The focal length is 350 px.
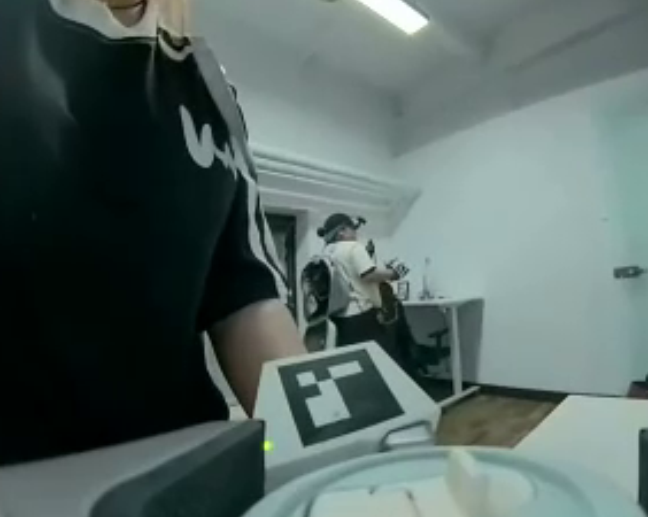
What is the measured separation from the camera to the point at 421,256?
3.369m

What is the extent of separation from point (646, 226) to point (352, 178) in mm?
2394

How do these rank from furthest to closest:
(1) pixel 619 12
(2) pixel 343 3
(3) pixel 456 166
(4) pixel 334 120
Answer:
1. (4) pixel 334 120
2. (3) pixel 456 166
3. (2) pixel 343 3
4. (1) pixel 619 12

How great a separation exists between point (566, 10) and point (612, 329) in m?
2.646

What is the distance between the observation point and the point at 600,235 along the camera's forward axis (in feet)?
6.056

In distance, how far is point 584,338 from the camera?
192.7 centimetres

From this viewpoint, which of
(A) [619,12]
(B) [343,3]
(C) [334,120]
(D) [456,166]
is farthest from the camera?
(C) [334,120]

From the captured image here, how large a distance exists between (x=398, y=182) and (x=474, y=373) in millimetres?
1945

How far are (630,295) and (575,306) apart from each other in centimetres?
42.1

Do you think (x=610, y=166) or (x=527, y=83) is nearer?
(x=610, y=166)

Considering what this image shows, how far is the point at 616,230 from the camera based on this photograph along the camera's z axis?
5.718 ft

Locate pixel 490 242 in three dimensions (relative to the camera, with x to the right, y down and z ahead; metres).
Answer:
(1.385, -0.145, 2.673)

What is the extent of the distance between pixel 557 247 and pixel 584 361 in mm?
899

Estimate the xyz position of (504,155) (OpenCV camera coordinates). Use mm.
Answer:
(1463, -902, 2558)

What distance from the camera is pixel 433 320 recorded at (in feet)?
10.176

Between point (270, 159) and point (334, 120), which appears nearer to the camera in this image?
point (270, 159)

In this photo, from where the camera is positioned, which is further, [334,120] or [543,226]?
[334,120]

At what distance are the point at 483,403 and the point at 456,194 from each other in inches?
74.72

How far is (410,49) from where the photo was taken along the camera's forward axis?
3013 mm

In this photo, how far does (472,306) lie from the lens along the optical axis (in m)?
2.822

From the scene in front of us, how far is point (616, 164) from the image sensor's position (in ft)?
5.685

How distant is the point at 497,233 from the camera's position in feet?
8.571

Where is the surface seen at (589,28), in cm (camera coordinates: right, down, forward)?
(189.4, -187.2, 185.3)
